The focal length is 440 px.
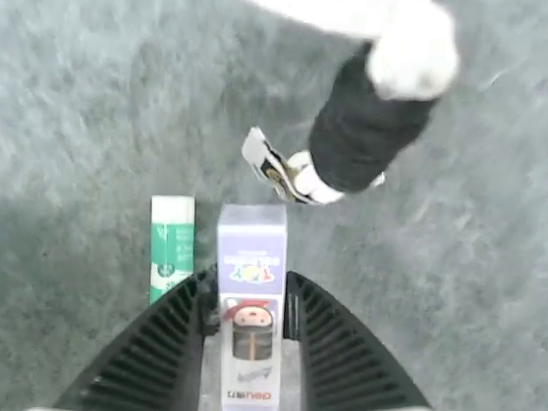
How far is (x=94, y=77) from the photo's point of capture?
217 mm

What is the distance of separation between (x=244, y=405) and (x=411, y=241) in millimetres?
129

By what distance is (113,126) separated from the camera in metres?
0.216

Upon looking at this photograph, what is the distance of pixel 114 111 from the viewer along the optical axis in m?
0.217

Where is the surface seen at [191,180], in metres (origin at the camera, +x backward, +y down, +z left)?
(-0.218, -0.012, 0.040)

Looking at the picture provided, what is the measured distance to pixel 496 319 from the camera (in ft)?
0.740

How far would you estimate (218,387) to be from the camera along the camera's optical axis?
8.51 inches

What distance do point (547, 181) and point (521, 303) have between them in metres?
0.065

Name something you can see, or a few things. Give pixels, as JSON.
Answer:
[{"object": "clear rectangular box", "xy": [250, 251]}]

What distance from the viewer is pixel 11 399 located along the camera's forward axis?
210mm

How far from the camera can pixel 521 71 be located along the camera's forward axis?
9.13 inches

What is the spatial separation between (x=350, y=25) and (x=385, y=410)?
193 millimetres

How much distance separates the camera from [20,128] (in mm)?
214

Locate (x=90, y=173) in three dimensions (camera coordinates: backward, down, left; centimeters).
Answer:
(-21.5, -1.6, 8.8)

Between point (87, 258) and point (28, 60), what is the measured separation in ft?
0.324
